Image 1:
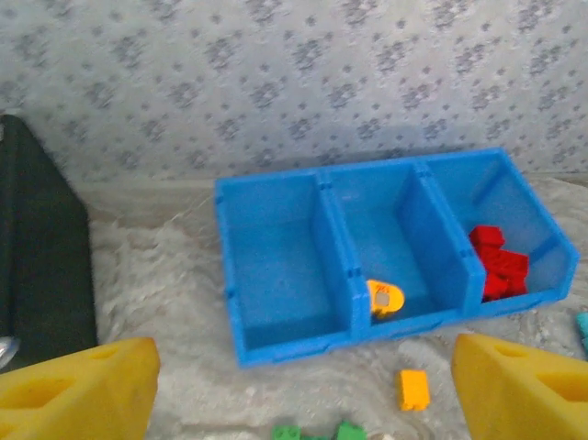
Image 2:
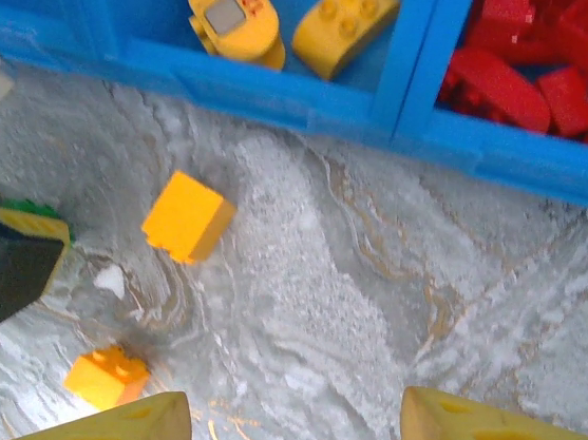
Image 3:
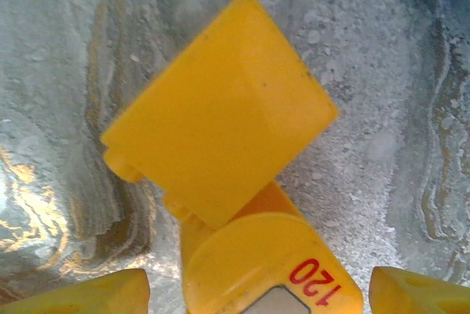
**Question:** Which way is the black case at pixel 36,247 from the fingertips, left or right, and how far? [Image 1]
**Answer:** Left: 267 mm

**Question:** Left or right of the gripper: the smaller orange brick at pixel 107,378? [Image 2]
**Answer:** Left

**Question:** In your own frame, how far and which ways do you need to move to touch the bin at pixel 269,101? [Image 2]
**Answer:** Left: 11 mm; up: 54 mm; forward: 148 mm

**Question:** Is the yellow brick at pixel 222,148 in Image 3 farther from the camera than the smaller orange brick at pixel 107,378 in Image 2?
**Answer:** No

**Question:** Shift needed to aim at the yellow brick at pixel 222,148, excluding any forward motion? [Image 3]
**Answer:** Left: 7 mm; up: 49 mm

